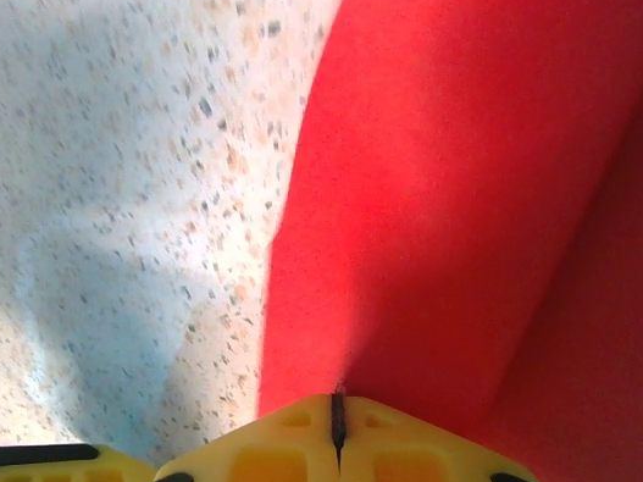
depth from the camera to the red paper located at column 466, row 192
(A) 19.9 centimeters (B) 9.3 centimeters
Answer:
(B)
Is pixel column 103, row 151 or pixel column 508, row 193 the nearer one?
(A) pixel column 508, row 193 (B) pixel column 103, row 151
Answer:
(A)
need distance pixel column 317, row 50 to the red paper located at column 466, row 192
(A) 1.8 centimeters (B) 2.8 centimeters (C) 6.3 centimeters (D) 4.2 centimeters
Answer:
(D)
